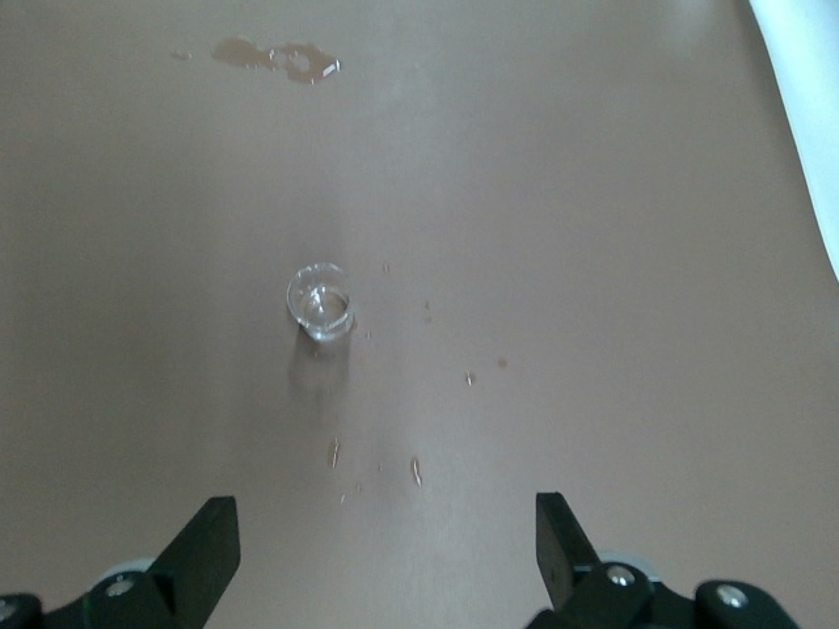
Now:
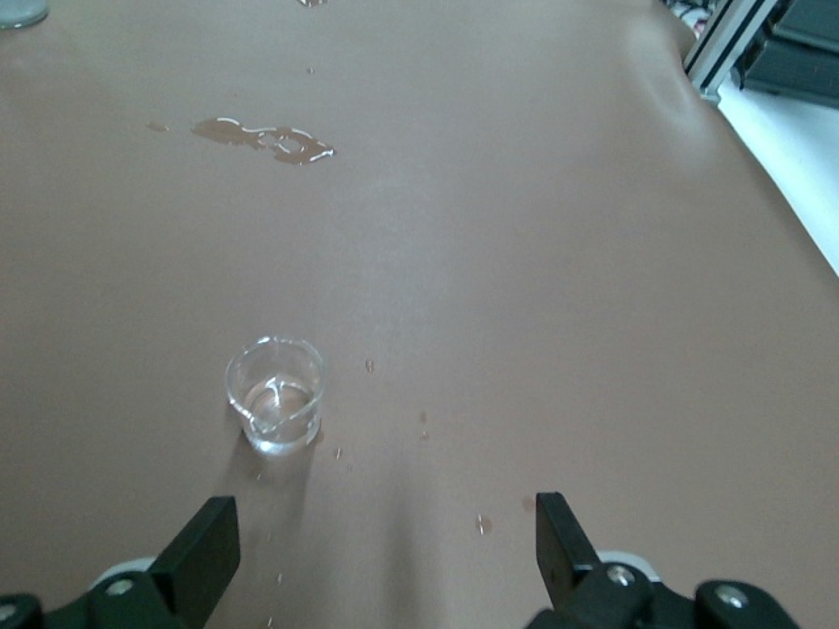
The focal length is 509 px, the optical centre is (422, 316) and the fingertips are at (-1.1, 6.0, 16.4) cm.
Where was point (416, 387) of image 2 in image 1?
[421, 283]
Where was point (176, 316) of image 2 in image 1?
[237, 240]
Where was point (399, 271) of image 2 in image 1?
[404, 184]
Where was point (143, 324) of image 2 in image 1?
[213, 249]
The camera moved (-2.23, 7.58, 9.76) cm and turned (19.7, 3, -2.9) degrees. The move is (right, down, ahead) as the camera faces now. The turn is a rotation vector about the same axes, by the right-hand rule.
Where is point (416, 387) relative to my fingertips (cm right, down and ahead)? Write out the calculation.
Match in image 1: (421, 283)
Lens distortion: small
Without the rotation = (421, 283) rotated by (-19.7, -3, 2.9) degrees = (391, 461)
Disparity in y = 461 - 387 = 74 px
Pixels from centre = 461 - 316 = 145 px
Depth = (focal length · move down - pixels from centre · move ahead) / disparity = (509 · 7.58 - 145 · 9.76) / 74 = (3858.22 - 1415.2) / 74 = 2443.02 / 74 = 33.0 cm
Right of the camera = (x - centre x) · depth / focal length = (416 - 422) · 33.0 / 509 = -0.4 cm
Down from the camera = (y - centre y) · depth / focal length = (387 - 316) · 33.0 / 509 = 4.6 cm
Offset = (right, down, depth) - fingertips = (-0.4, 4.6, 33.0) - (-1.1, 6.0, 16.4) = (0.7, -1.4, 16.6) cm
Would the fingertips close on that exact spot? no
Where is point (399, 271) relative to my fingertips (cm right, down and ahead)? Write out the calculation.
Match in image 1: (404, 184)
Lens distortion: small
Without the rotation = (404, 184) rotated by (-19.7, -3, 2.9) degrees = (380, 360)
Disparity in y = 360 - 271 = 89 px
Pixels from centre = 360 - 316 = 44 px
Depth = (focal length · move down - pixels from centre · move ahead) / disparity = (509 · 7.58 - 44 · 9.76) / 89 = (3858.22 - 429.44) / 89 = 3428.78 / 89 = 38.5 cm
Right of the camera = (x - centre x) · depth / focal length = (399 - 422) · 38.5 / 509 = -1.7 cm
Down from the camera = (y - centre y) · depth / focal length = (271 - 316) · 38.5 / 509 = -3.4 cm
Offset = (right, down, depth) - fingertips = (-1.7, -3.4, 38.5) - (-1.1, 6.0, 16.4) = (-0.6, -9.4, 22.1) cm
Would the fingertips close on that exact spot? no
